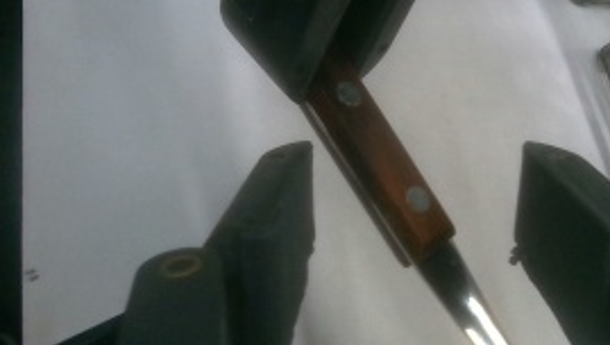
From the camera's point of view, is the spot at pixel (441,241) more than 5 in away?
No
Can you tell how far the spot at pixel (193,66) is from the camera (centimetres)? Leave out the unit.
16.3
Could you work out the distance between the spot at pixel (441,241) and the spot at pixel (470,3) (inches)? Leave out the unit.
6.3
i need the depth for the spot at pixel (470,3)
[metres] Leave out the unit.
0.219
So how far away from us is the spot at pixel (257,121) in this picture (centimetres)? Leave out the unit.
16.4
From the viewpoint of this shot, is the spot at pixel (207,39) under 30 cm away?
Yes
